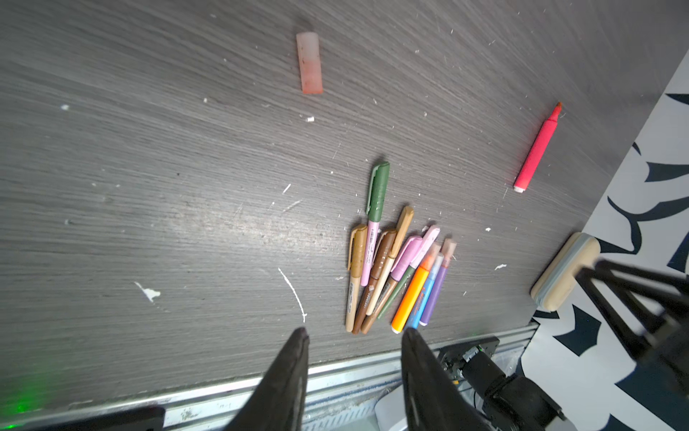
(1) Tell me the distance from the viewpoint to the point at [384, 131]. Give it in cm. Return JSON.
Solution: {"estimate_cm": 23.2}
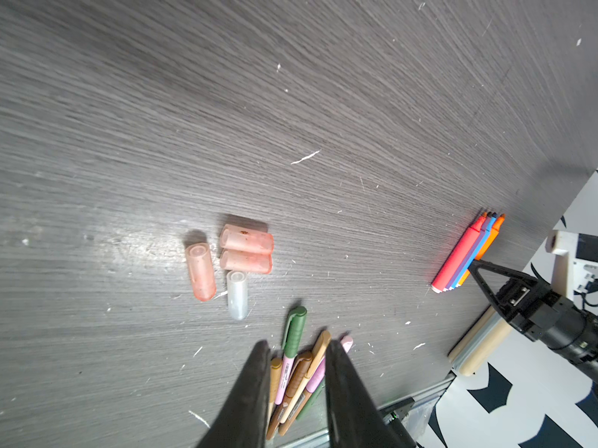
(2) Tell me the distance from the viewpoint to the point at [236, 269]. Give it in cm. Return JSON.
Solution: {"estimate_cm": 18.0}
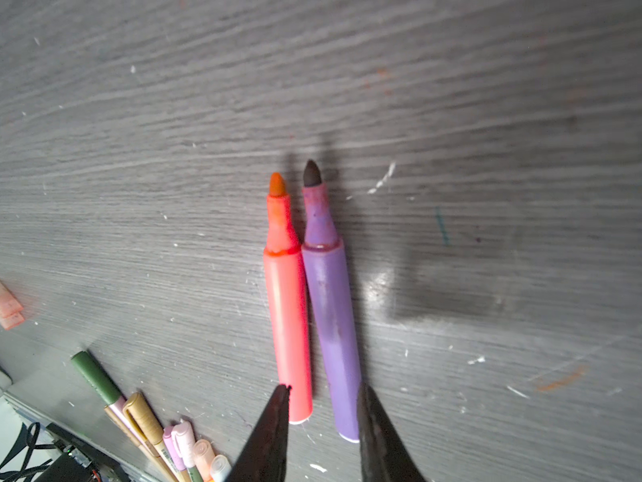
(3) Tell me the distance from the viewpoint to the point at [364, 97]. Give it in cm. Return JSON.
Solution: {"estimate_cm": 7.7}
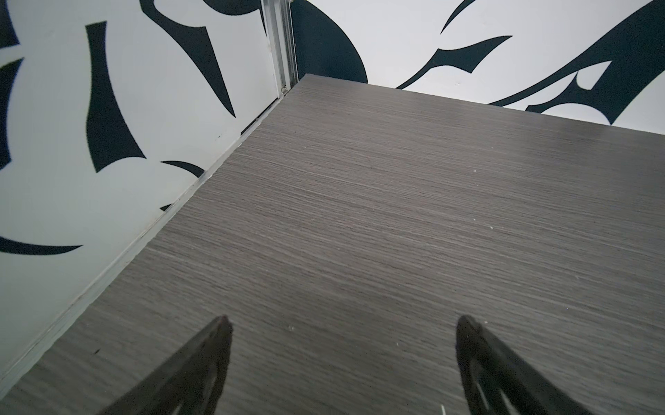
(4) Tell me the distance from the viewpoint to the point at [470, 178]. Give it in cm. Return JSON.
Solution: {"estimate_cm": 26.1}
